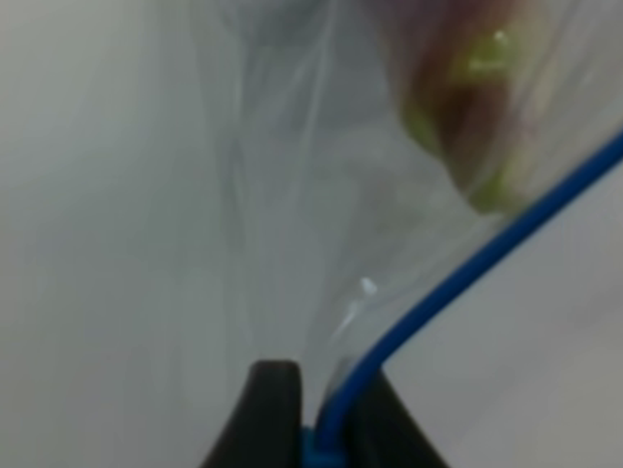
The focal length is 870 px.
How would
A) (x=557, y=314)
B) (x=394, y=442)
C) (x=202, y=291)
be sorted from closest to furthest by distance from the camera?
(x=394, y=442) → (x=557, y=314) → (x=202, y=291)

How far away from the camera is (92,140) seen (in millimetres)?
221

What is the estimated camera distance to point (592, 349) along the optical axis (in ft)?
0.517

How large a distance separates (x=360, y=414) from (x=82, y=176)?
13.8 cm

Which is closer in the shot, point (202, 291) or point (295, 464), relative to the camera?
point (295, 464)

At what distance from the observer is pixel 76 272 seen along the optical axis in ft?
0.717

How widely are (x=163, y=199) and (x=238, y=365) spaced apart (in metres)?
0.045

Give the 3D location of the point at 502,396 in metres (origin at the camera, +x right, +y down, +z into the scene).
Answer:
(0.035, 0.030, 0.163)

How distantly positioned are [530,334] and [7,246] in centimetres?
13.9

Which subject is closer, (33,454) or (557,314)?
(557,314)

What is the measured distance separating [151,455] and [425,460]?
0.122m

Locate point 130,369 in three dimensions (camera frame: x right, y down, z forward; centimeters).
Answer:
(-4.3, 3.2, 20.8)

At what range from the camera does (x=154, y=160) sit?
214 millimetres

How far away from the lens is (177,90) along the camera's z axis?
21.3 cm

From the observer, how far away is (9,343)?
22.6 centimetres

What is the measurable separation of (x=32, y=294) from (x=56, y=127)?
4.4cm

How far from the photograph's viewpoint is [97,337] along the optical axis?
21.4 centimetres

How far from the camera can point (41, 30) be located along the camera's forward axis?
0.772 feet

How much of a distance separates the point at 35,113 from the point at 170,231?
0.056 m

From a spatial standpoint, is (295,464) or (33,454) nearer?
(295,464)

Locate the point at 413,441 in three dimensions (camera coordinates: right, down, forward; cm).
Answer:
(1.1, 2.3, 9.9)

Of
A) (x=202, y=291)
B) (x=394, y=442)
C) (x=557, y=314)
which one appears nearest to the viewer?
(x=394, y=442)

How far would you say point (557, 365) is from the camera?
0.523ft
